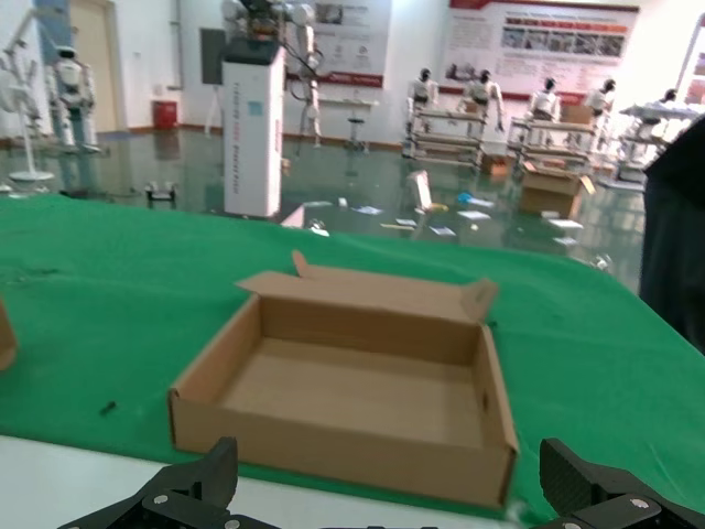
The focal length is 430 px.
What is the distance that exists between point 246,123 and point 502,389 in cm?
232.1

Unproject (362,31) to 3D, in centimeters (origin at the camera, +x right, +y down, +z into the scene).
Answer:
(12.3, -360.5, 656.0)

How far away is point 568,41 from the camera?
610.5 cm

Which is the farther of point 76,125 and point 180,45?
point 180,45

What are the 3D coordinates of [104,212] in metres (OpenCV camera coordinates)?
(-0.486, -0.107, 0.830)

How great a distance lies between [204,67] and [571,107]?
18.682 feet

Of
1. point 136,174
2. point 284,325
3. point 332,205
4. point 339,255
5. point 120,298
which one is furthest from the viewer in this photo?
point 136,174

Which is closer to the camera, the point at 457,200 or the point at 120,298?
the point at 120,298

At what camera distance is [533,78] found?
20.791ft

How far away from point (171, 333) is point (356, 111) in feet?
22.875

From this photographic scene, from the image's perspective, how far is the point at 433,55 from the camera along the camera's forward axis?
21.316 feet

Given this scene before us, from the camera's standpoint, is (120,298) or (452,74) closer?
(120,298)

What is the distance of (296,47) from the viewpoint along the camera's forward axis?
2653 millimetres

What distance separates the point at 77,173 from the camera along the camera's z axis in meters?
4.285

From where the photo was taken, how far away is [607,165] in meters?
6.272

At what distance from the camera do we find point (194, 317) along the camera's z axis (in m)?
0.502

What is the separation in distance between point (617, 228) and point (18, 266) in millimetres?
4764

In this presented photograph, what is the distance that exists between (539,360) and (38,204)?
3.057 ft

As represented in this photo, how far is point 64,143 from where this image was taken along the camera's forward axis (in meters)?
5.301

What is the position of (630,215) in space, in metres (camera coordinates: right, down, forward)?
(3.061, -0.573, 4.747)

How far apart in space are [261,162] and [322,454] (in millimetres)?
2306

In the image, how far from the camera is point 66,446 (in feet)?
1.048

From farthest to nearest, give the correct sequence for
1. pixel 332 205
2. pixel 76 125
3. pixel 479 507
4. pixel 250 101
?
pixel 76 125 → pixel 332 205 → pixel 250 101 → pixel 479 507
